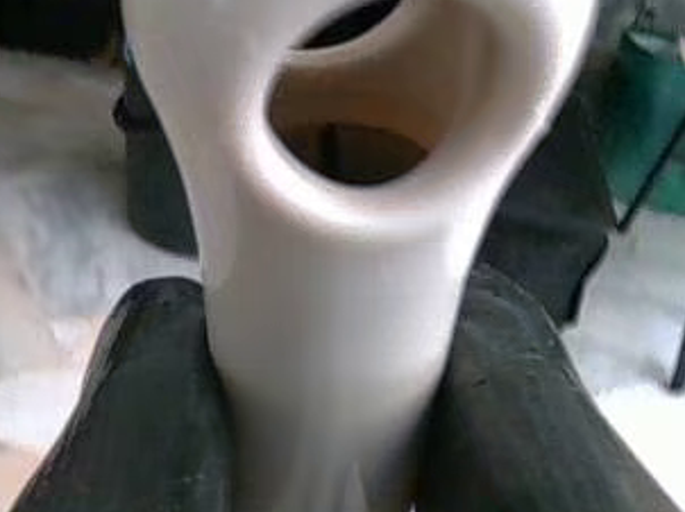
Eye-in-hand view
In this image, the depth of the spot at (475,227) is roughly seven centimetres.
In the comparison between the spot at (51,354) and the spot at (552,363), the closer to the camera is the spot at (552,363).
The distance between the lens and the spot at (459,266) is seven centimetres.
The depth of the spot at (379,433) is eight centimetres.
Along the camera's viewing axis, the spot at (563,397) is seven centimetres out.
